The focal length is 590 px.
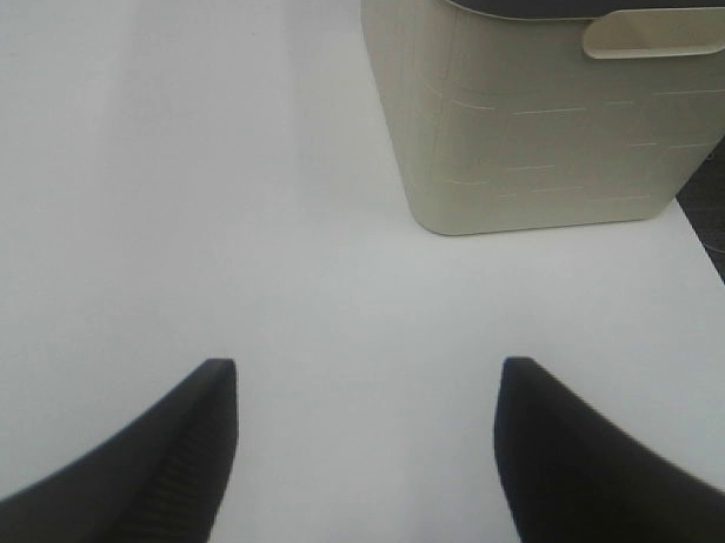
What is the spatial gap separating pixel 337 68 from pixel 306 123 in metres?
0.09

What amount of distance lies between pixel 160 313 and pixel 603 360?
295 mm

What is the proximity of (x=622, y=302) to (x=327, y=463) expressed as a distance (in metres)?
0.24

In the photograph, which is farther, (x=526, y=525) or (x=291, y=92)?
(x=291, y=92)

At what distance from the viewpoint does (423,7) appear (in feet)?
1.09

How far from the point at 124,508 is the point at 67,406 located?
0.33m

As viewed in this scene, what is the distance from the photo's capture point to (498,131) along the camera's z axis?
0.35 meters

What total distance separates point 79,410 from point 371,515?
0.18m

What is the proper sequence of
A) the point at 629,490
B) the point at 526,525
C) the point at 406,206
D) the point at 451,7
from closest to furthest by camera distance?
the point at 629,490, the point at 526,525, the point at 451,7, the point at 406,206

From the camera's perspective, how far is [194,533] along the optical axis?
0.10m

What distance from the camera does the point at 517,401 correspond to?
10.8 cm

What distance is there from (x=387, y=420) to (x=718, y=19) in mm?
296

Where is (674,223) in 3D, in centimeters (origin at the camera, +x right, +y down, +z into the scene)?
(24.8, -3.8, 46.9)

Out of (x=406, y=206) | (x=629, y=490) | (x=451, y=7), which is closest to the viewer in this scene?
(x=629, y=490)

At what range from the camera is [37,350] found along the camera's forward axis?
0.38 meters

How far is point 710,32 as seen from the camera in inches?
12.86

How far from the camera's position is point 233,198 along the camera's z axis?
1.507 ft

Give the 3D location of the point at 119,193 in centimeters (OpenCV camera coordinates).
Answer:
(-18.6, -6.0, 45.4)

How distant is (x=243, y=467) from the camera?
34.1cm

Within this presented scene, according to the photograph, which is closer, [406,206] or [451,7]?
[451,7]

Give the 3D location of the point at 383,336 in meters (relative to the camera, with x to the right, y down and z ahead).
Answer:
(0.014, 0.044, 0.395)

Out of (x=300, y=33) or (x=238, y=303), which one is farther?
(x=300, y=33)

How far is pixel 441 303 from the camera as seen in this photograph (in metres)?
0.41
